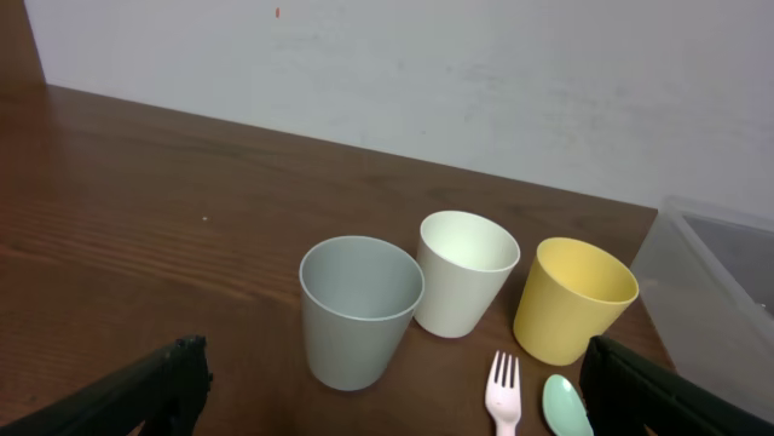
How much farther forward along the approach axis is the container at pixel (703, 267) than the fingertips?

19.8cm

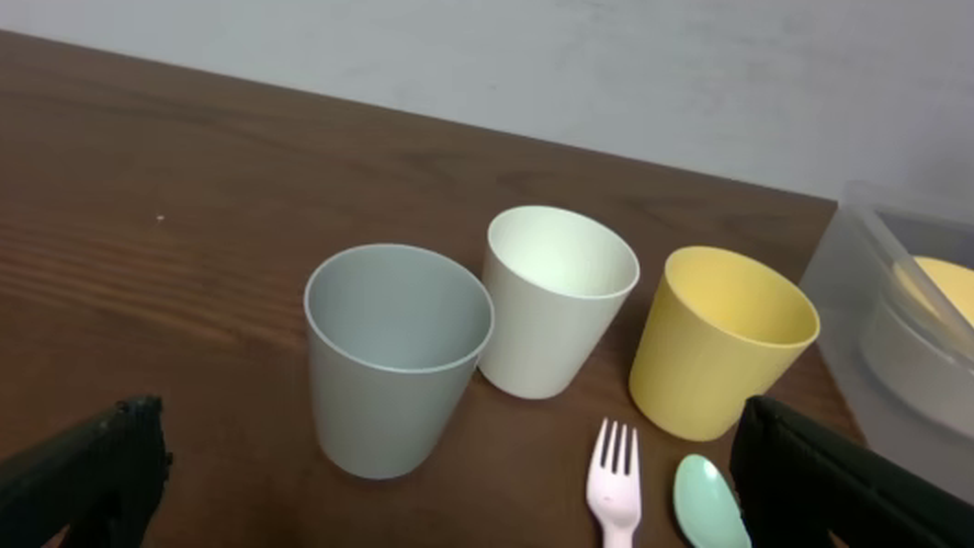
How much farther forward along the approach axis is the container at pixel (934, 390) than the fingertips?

15.9cm

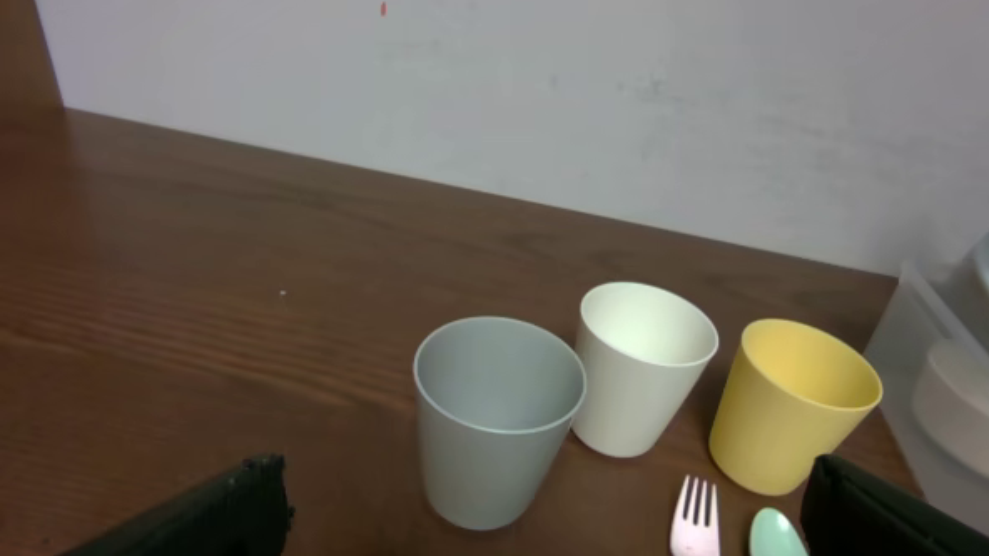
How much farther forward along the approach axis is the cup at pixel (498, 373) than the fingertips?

16.9cm

